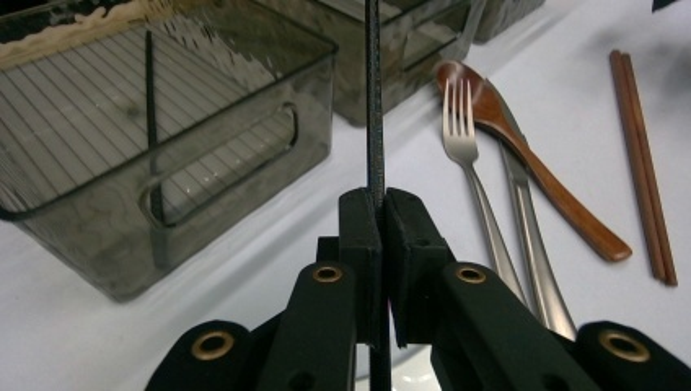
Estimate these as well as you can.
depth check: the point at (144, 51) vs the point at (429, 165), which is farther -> point at (144, 51)
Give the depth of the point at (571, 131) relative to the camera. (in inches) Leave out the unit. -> 10.7
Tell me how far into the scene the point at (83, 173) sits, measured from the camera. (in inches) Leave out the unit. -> 8.6
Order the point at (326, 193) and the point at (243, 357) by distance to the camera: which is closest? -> point at (243, 357)
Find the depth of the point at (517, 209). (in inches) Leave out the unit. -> 8.5
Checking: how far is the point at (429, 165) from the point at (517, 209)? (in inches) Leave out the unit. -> 2.4
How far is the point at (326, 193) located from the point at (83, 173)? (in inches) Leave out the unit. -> 6.0
